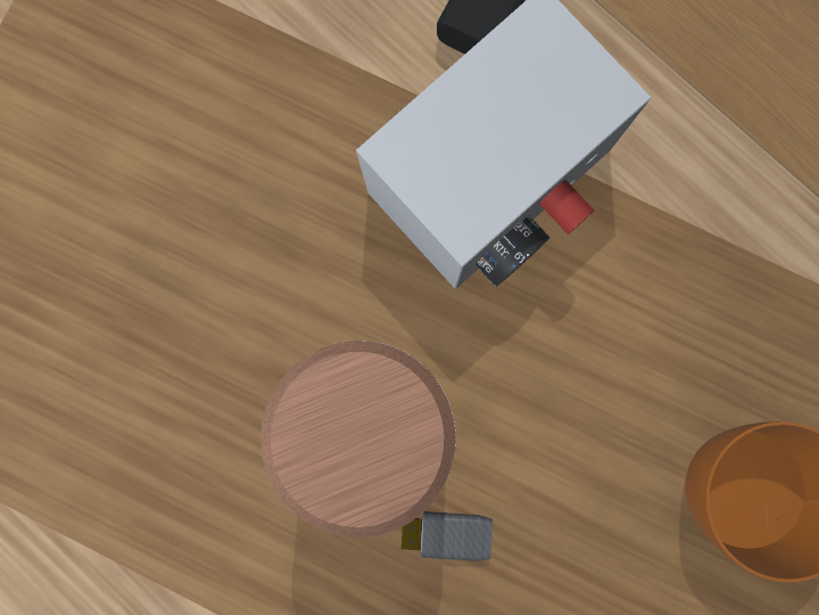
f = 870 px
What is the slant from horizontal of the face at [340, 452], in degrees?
0
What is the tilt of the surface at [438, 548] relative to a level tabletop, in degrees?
1
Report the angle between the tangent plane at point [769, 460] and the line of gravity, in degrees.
90
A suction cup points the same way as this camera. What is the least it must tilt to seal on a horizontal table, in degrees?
5
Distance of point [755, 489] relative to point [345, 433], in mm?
218
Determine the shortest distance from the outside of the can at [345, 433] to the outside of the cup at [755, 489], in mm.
109
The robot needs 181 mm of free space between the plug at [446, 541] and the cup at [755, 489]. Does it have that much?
no
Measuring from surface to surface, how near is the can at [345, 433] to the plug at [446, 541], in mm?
12
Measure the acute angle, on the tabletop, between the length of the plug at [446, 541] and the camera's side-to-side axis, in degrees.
3
